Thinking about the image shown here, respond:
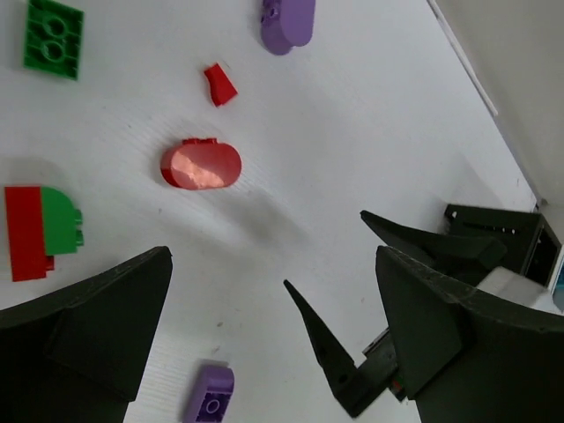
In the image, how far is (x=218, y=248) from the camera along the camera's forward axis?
0.338 meters

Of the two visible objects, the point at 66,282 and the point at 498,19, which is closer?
the point at 66,282

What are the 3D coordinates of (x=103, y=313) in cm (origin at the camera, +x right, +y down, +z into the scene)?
(-5.1, 2.7, 9.7)

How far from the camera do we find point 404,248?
28.0 centimetres

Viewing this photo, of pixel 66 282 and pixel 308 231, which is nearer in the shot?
pixel 66 282

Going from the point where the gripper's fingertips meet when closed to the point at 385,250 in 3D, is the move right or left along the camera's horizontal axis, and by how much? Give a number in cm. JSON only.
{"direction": "right", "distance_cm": 4.7}

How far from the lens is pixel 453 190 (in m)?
0.555

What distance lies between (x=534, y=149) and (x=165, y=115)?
700 millimetres

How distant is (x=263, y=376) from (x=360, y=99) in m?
0.346

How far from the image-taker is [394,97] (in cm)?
45.1

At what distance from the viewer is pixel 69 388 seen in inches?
3.21

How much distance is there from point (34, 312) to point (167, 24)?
0.280 m

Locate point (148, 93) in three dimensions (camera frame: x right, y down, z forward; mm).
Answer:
(-113, -102, 285)

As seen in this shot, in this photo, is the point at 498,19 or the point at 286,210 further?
the point at 498,19

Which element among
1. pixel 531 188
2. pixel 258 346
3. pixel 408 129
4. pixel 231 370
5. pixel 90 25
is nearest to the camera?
pixel 90 25

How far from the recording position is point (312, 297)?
0.415 m

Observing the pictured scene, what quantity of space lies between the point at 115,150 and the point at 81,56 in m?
0.071

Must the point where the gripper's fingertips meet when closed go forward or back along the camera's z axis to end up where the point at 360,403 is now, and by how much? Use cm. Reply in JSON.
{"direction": "forward", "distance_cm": 4.7}

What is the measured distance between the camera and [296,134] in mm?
372

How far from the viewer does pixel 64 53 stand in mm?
236

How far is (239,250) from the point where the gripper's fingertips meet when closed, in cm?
20.7

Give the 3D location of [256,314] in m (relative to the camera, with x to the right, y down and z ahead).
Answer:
(-0.030, 0.106, 0.373)

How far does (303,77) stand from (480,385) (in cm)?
35.1

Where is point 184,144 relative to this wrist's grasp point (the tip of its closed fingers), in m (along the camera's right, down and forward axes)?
(-0.077, -0.076, 0.134)

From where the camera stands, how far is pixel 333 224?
41.8 cm

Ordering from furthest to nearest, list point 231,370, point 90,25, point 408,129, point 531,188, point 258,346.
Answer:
point 531,188 → point 408,129 → point 258,346 → point 231,370 → point 90,25
